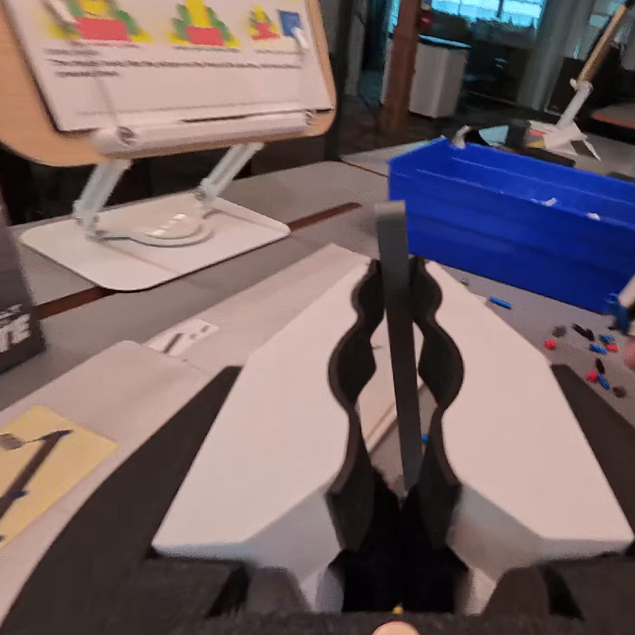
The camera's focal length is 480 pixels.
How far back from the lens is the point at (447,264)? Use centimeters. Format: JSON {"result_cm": 53.9}
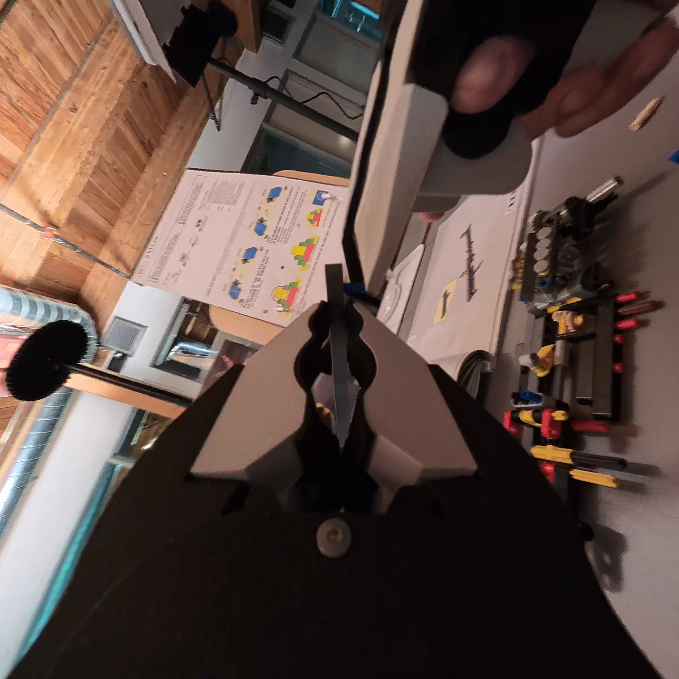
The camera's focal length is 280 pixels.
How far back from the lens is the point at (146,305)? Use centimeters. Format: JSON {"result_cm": 363.5}
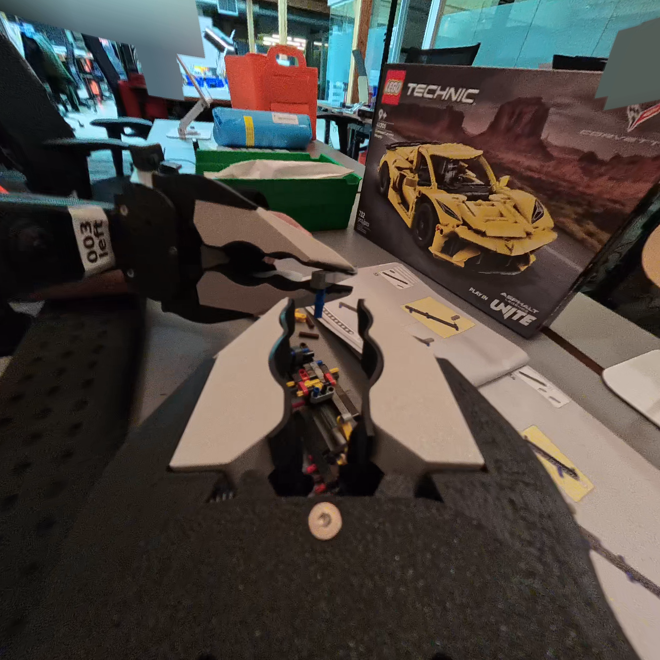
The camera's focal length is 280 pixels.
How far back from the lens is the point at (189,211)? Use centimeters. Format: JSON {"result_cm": 16.7}
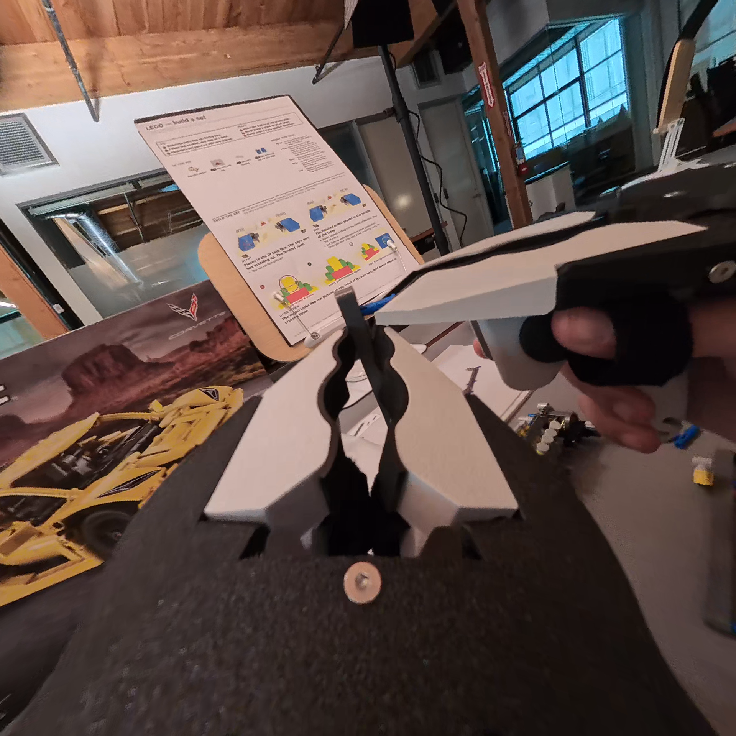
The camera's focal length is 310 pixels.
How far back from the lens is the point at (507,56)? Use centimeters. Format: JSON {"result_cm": 448.0}
